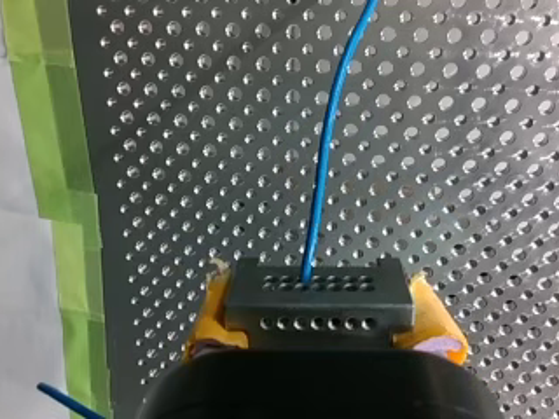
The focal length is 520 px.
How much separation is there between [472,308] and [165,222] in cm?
24.0

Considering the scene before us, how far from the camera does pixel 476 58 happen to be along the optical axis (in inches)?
12.59

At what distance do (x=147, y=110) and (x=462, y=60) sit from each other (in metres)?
0.214

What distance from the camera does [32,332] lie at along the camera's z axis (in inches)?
18.92

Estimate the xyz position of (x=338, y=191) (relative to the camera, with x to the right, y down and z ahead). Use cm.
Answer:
(4.1, -1.3, 36.8)

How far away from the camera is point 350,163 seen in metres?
0.362

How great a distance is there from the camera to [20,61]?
38.8 centimetres

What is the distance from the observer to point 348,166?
1.182ft

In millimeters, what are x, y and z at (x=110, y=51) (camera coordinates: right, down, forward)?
(-114, -108, 371)

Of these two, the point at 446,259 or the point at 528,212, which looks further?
the point at 446,259

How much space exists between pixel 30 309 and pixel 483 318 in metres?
0.378

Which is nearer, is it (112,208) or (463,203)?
(463,203)

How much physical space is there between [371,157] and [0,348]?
0.388m

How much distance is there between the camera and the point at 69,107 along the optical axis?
1.287 feet

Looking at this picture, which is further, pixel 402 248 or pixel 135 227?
pixel 135 227

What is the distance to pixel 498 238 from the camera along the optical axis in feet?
1.162

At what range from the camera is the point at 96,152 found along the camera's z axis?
40.0cm
